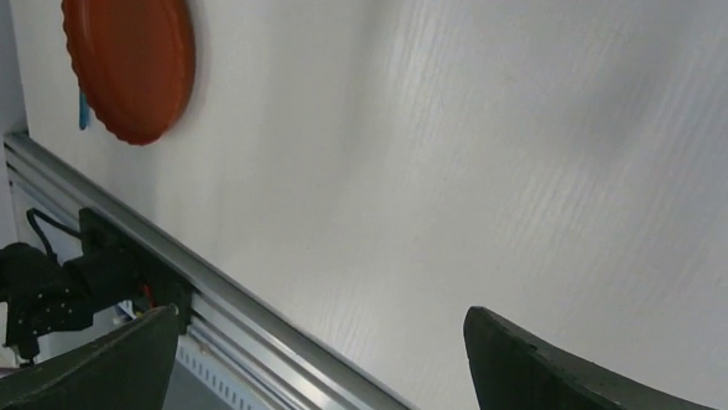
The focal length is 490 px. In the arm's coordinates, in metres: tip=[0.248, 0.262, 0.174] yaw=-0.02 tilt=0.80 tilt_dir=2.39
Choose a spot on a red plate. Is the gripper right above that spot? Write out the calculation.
Red plate: pixel (129, 32)
Where the gripper would land: (498, 201)
Gap right in the image ~ -0.336 m
Gap up in the image ~ 0.093 m
Image right, in the arm's axes = (cos(yaw), sin(yaw)) = (cos(-0.02), sin(-0.02)) = (1.000, -0.020)
Image up, in the arm's axes = (-sin(yaw), cos(yaw)) = (0.020, 1.000)
Move = gap right * image right + gap up * image up = -0.336 * (1.000, -0.020) + 0.093 * (0.020, 1.000) = (-0.334, 0.100) m
Goal = tip + move = (0.248, 0.262) + (-0.334, 0.100) = (-0.086, 0.362) m
Length of the move = sqrt((-0.334)**2 + 0.100**2) = 0.349 m
Lined up (within 0.02 m)? 0.349 >= 0.02, so no
